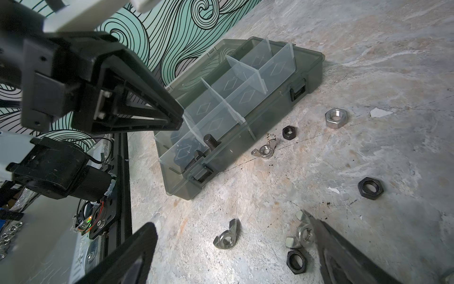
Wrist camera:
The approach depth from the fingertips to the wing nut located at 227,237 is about 65 millimeters.
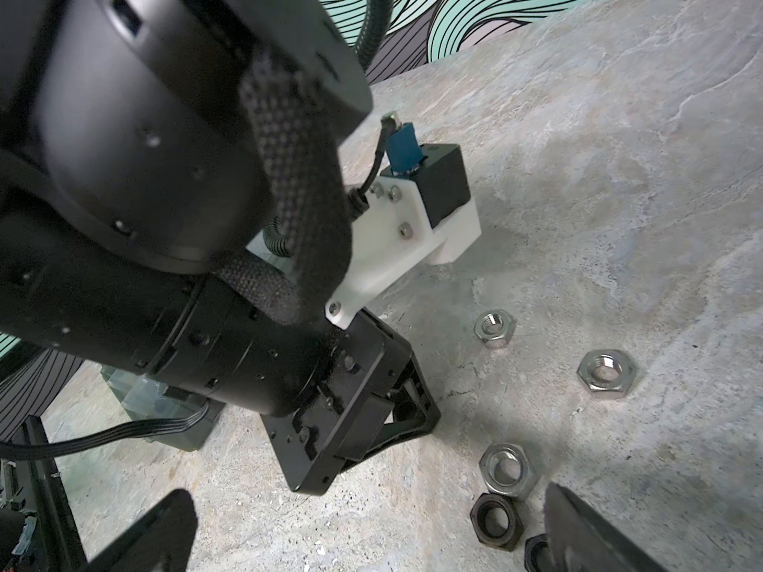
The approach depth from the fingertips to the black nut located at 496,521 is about 48 millimeters.
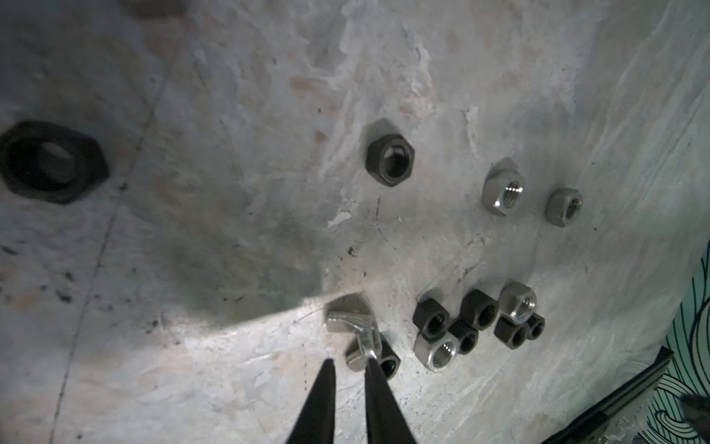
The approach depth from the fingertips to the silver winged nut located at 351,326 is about 23 millimeters.
